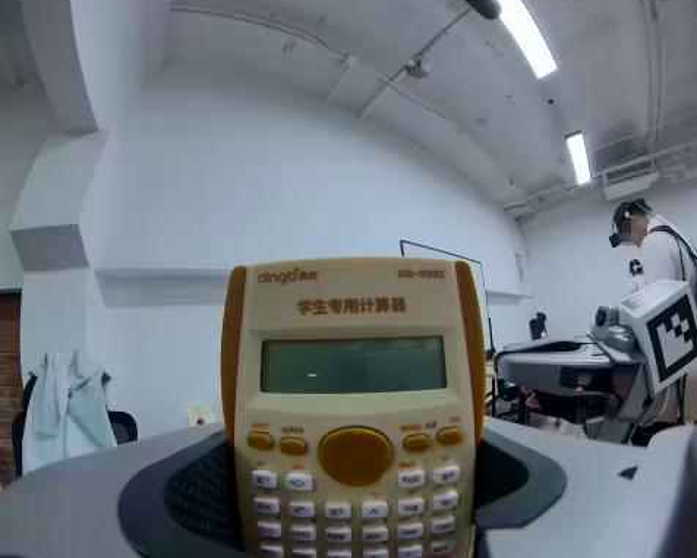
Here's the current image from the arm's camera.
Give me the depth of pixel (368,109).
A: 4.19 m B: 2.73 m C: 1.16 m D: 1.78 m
D
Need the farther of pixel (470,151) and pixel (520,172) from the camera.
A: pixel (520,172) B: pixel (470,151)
A
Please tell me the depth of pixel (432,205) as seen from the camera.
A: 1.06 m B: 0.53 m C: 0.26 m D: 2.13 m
D
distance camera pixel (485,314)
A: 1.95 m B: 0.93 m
A
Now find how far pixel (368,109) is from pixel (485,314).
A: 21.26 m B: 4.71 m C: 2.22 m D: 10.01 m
C
